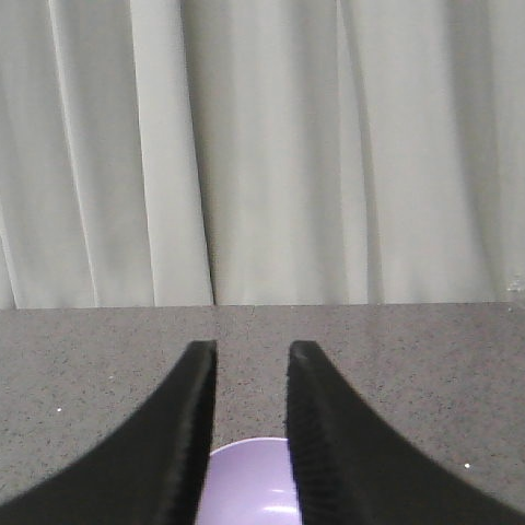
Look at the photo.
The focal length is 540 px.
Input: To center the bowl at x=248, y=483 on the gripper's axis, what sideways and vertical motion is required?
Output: 0.1 cm to the left and 26.1 cm down
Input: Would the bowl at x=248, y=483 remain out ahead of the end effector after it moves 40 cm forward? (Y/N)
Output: N
